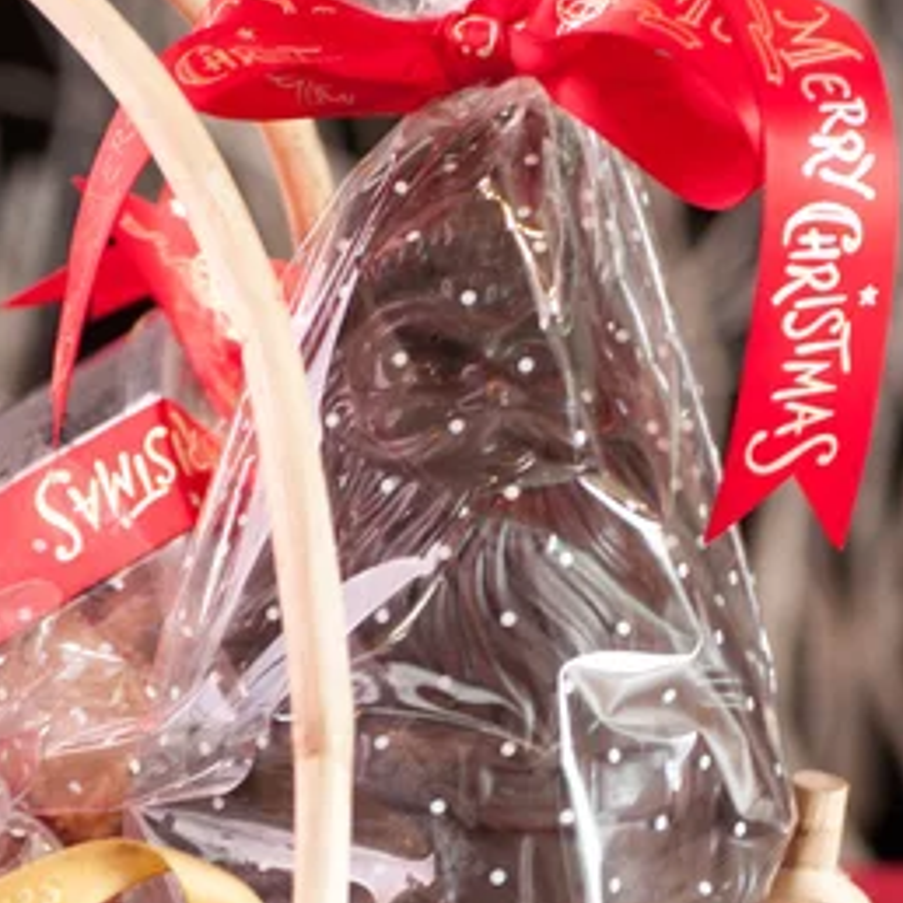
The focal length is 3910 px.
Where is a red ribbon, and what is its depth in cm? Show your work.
Position in the image: (656, 99)
Opposite edges: (208, 8), (894, 239)
Size in the image = sqrt((894 - 208)**2 + (239 - 8)**2) = 724 px
True size ~ 13.3 cm
Distance from the camera = focal length * true size / size in the image = 3910 * 13.3 / 724 = 71.8 cm
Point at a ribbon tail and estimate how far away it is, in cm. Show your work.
Position in the image: (92, 246)
Opposite edges: (54, 435), (124, 113)
Size in the image = sqrt((124 - 54)**2 + (435 - 113)**2) = 330 px
True size ~ 6.6 cm
Distance from the camera = focal length * true size / size in the image = 3910 * 6.6 / 330 = 78.2 cm
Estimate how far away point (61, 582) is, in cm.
78.3
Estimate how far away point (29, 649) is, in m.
0.78
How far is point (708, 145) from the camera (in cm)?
73.5
